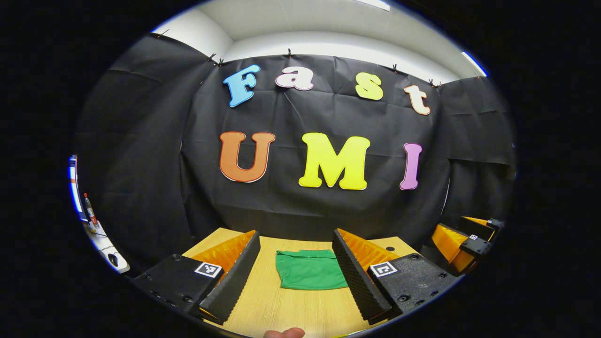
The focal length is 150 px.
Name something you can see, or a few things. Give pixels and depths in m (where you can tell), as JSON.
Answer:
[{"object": "table", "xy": [301, 310]}, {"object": "shirt", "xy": [310, 275], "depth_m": 0.419}]

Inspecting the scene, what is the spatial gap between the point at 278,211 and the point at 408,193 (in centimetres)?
70.9

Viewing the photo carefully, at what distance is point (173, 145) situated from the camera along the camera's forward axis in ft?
2.04

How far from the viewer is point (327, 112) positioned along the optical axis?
0.72 meters

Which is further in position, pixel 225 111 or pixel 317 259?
pixel 225 111

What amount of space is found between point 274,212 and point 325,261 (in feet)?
1.20

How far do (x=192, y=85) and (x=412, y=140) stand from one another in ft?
4.69

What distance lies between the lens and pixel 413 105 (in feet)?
2.21

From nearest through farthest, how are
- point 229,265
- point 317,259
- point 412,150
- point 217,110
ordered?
point 229,265 → point 317,259 → point 412,150 → point 217,110

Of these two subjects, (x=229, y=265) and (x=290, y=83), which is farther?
(x=290, y=83)

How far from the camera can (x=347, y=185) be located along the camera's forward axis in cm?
70.1

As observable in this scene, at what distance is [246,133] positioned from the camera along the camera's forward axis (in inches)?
28.80

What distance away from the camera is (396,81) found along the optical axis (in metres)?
0.69

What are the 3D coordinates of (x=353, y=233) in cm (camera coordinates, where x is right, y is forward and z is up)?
(29.2, 70.4, -37.9)

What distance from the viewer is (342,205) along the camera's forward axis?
70.1 cm

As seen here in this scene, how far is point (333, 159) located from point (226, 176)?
0.56 metres

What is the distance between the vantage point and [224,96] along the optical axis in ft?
2.42

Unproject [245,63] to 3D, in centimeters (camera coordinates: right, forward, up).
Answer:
(-38.0, 74.5, 86.7)
